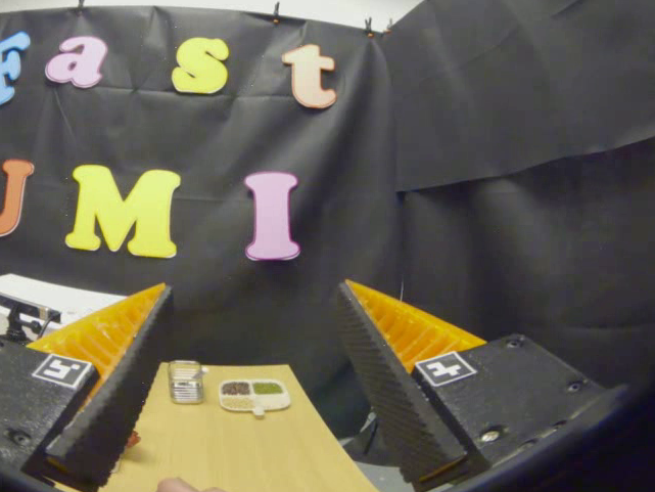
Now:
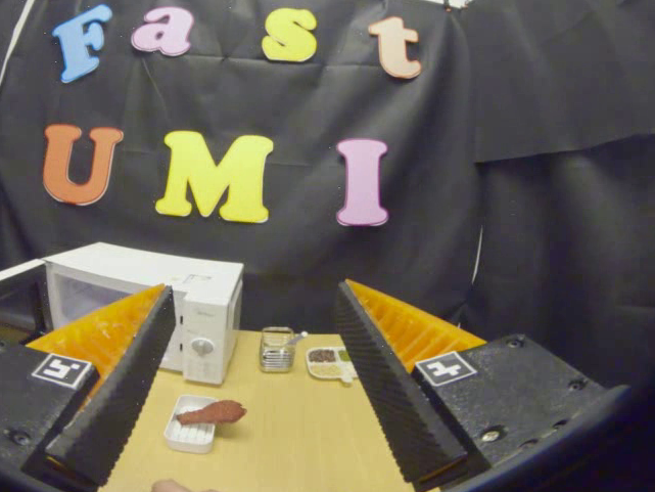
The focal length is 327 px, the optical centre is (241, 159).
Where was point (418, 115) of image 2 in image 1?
[332, 146]
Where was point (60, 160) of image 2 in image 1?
out of view
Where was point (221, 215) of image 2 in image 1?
[129, 250]
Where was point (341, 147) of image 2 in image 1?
[250, 181]
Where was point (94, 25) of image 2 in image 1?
[13, 53]
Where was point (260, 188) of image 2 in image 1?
[167, 223]
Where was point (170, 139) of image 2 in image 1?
[78, 173]
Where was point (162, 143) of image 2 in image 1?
[71, 177]
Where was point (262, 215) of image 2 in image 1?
[169, 250]
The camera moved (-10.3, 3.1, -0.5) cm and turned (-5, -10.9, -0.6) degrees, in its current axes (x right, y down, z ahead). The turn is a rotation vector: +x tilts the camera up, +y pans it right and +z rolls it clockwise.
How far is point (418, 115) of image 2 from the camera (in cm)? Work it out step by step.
Same point in image 1: (332, 146)
Lens distortion: too large to triangulate
Depth by eye ≈ 99.6 cm
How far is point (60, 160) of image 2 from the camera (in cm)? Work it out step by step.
Same point in image 1: out of view, so can't triangulate
Depth by eye ≈ 103.1 cm
